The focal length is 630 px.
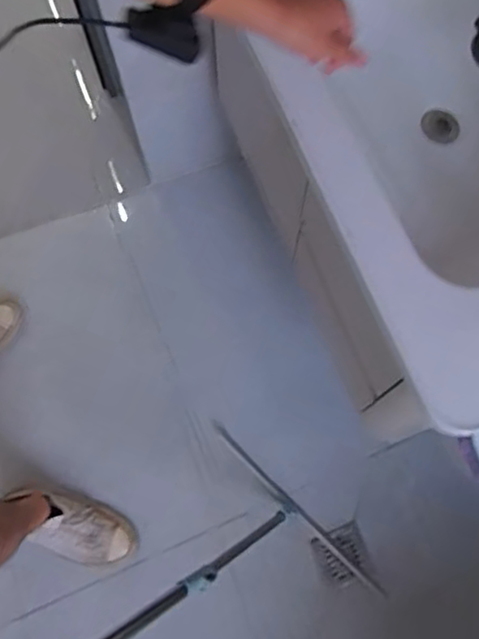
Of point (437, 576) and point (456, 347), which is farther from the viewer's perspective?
point (437, 576)

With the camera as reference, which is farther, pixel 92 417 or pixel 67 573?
pixel 92 417

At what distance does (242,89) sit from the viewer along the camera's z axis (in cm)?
112.7

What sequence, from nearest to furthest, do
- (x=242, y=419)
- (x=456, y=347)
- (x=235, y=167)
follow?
(x=456, y=347), (x=235, y=167), (x=242, y=419)

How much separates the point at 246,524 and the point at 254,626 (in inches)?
9.15

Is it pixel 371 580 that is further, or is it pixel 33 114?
pixel 33 114

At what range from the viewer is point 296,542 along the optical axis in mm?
1488

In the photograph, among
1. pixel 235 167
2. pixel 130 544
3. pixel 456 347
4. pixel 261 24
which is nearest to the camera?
pixel 261 24

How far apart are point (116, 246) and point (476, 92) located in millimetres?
1080

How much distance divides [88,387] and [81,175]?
54.8cm

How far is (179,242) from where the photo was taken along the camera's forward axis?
5.652 ft

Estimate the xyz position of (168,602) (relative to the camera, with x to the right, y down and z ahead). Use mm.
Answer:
(-97, 389, 984)

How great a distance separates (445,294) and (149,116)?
1.079 meters

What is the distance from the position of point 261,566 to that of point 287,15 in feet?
4.179

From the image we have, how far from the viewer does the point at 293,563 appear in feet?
4.945

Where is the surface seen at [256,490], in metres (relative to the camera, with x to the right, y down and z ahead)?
(0.041, 0.375, 1.517)

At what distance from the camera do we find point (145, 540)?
5.023 feet

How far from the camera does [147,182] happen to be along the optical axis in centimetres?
167.0

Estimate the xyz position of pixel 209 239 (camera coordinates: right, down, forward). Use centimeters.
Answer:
(-7.9, -22.1, 170.8)

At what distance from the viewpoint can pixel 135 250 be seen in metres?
1.727

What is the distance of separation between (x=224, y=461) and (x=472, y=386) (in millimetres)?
939

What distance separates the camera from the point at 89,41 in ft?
5.030

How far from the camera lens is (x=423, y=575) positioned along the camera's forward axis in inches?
66.90
